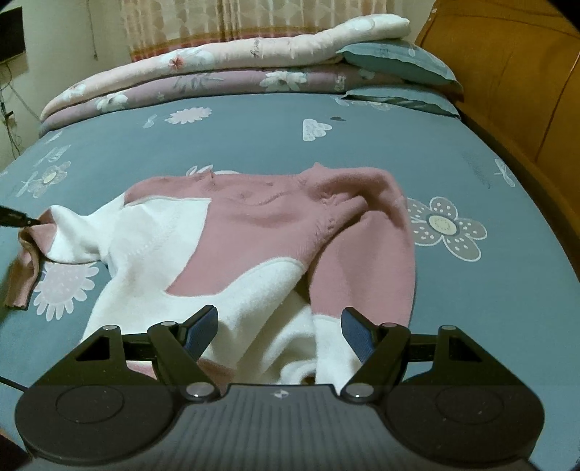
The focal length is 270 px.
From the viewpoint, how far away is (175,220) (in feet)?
1.179

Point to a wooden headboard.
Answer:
(508, 83)

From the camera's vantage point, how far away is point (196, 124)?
2.100 feet

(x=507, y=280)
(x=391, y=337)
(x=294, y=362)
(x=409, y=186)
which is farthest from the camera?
(x=409, y=186)

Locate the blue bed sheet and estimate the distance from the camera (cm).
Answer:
(254, 141), 54.2 cm

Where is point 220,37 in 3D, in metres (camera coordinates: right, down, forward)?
(-0.555, -1.667, 1.763)

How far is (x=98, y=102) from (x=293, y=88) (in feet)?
2.830

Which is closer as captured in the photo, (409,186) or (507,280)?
(507,280)

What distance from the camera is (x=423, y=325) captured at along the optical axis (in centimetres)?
24.6

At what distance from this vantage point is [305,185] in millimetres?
401

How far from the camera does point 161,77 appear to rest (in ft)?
2.783

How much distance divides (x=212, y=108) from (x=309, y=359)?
775 mm

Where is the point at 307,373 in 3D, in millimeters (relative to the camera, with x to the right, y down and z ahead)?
(14, 105, 187)

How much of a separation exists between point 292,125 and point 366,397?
63.1cm

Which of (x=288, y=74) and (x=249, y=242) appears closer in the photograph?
(x=249, y=242)

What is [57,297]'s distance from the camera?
26.5cm

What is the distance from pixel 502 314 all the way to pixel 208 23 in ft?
8.267

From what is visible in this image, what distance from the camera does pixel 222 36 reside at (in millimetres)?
1749

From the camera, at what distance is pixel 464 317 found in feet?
0.812
